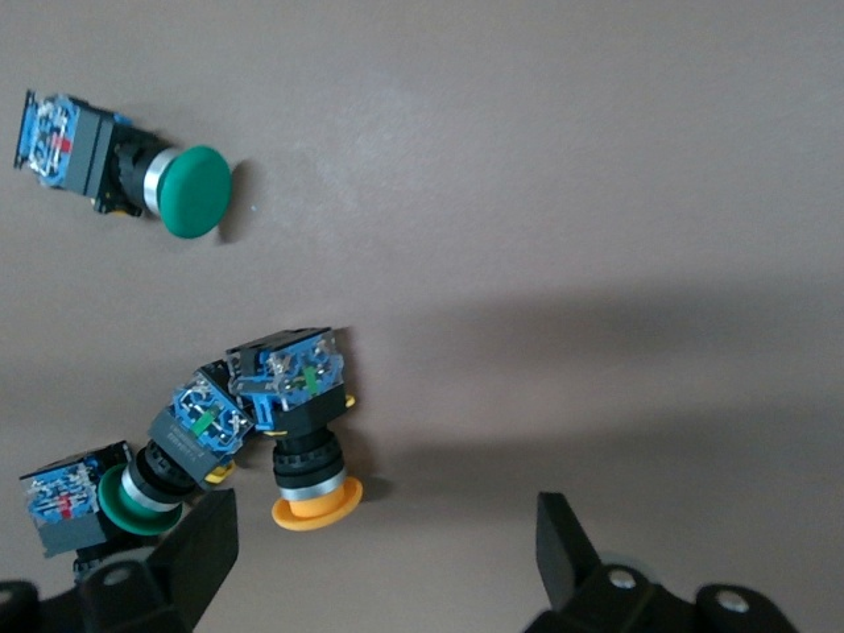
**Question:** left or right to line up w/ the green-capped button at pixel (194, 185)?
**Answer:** Left.

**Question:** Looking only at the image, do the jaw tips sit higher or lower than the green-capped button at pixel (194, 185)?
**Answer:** Lower.

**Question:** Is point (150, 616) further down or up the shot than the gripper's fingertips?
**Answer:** Down.

